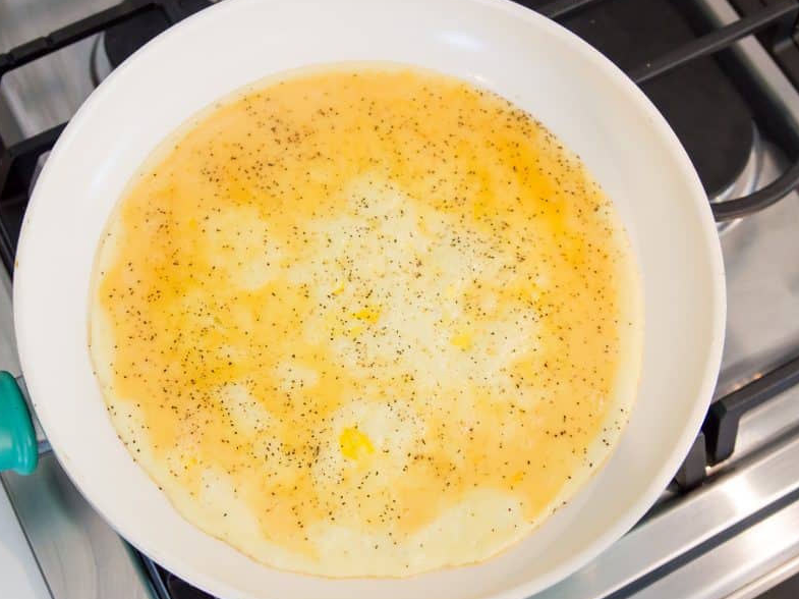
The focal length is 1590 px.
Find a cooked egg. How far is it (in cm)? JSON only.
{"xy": [365, 323], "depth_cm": 68.3}
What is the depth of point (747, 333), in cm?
70.2
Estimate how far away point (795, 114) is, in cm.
72.0
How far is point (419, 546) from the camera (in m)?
0.65
